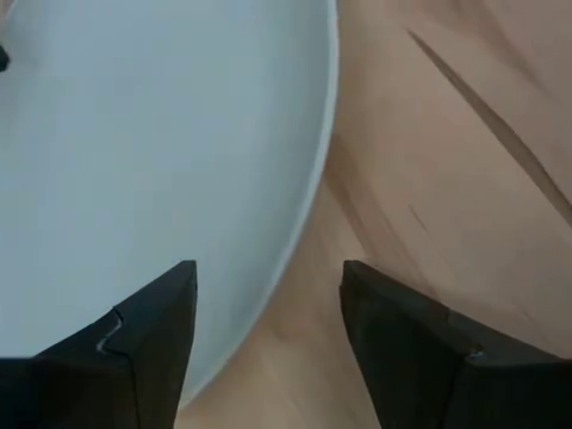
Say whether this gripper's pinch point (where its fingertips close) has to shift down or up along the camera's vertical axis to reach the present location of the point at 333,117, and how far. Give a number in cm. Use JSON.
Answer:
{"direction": "up", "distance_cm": 4.8}

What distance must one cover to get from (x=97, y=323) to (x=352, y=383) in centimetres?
6.8

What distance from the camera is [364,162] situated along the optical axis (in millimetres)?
115

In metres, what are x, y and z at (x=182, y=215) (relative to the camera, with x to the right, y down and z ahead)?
(-0.039, 0.000, 0.142)

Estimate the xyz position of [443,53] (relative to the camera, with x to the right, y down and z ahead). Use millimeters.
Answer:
(43, -44, 110)

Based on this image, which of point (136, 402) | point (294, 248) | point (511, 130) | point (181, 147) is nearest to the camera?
point (136, 402)

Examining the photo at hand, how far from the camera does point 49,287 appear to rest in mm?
173

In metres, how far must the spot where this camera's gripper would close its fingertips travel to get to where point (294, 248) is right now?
0.01

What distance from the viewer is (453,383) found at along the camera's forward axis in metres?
0.06

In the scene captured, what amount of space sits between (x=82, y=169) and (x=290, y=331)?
0.13m

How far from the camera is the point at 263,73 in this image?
0.14 m

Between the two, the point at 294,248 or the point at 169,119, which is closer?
the point at 294,248

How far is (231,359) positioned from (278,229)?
0.04 m

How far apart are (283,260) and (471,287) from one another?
1.96 inches

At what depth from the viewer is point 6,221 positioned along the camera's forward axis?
20.4 centimetres

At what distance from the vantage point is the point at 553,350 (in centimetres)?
8.7

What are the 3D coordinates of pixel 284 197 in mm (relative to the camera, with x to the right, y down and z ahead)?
(-1, -5, 121)

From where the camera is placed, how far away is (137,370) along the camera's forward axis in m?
0.06

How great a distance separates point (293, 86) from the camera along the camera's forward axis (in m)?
0.13

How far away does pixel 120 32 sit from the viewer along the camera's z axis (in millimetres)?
186

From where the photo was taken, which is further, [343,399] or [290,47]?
[290,47]

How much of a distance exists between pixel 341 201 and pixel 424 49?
4.9 cm

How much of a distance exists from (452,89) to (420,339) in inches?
2.69

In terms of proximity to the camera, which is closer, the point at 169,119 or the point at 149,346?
the point at 149,346

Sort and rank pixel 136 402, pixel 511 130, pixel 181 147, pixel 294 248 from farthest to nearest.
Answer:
pixel 181 147 → pixel 294 248 → pixel 511 130 → pixel 136 402

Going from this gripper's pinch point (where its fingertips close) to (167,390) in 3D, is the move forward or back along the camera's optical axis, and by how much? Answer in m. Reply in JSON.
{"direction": "back", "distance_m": 0.036}

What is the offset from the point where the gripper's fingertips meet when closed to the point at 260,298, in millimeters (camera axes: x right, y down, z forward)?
(-7, 7, 7)
